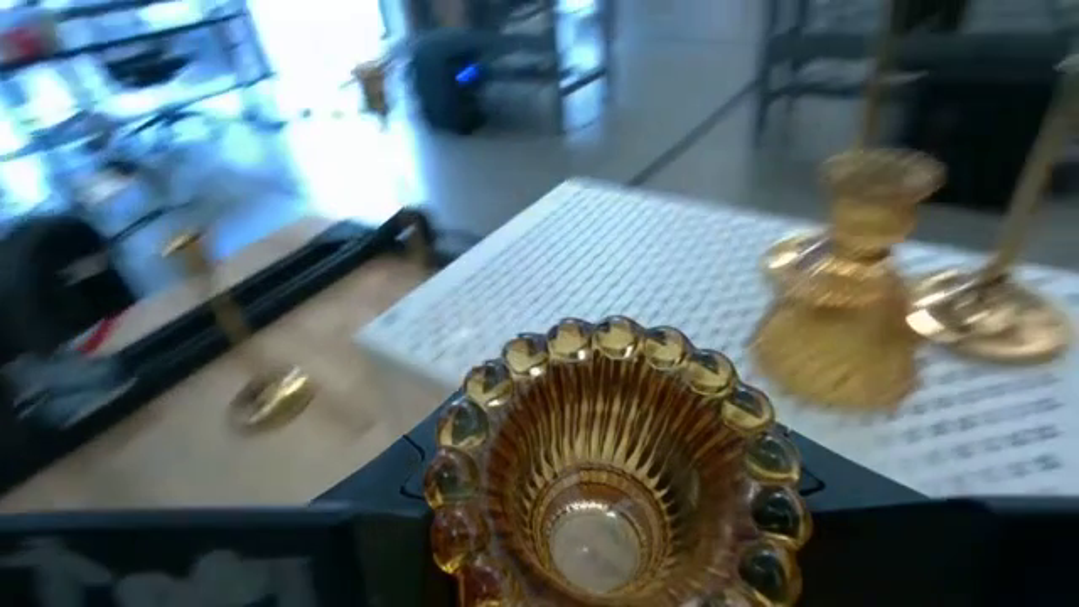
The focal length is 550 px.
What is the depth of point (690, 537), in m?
0.071
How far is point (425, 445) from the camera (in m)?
0.072
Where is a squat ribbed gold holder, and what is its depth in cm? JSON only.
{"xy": [833, 346], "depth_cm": 22.4}
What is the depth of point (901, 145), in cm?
216.4
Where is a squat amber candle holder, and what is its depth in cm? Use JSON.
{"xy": [616, 466], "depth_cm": 7.5}
